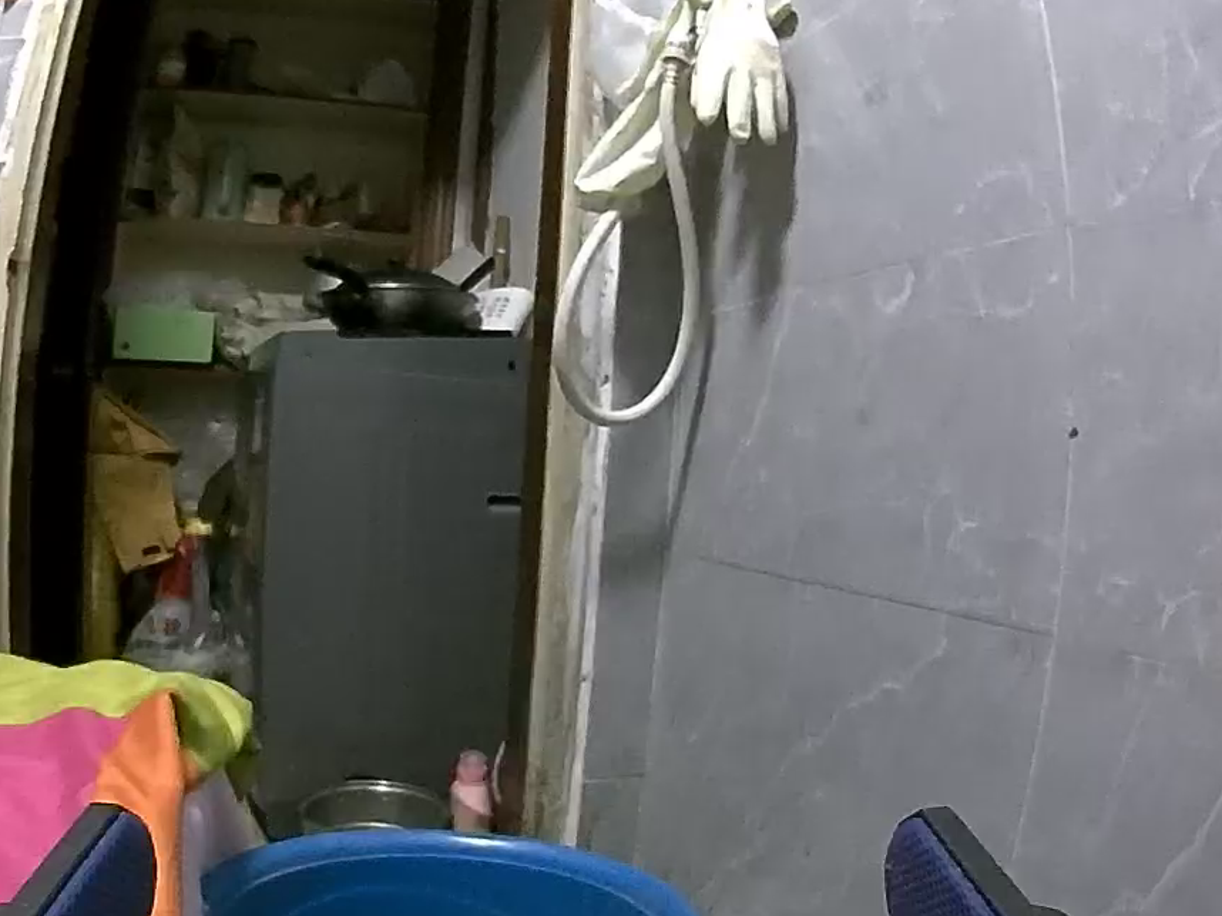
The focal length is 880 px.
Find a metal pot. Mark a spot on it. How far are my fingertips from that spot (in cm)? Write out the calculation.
Where the fingertips would meet: at (515, 797), depth: about 12.9 cm
Metal pot: at (393, 298), depth: about 153.9 cm
Forward = object depth - fingertip depth = 153.9 - 12.9 = 141.0 cm
Right of the fingertips: about -20.9 cm
Down from the fingertips: about -50.5 cm
Straight-line distance = sqrt(forward^2 + right^2 + down^2) = sqrt(141.0^2 + (-20.9)^2 + (-50.5)^2) = 151.2 cm
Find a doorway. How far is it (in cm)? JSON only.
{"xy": [315, 47], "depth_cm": 210.1}
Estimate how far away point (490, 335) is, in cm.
145.6
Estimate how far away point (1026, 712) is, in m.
0.543
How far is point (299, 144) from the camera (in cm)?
212.0
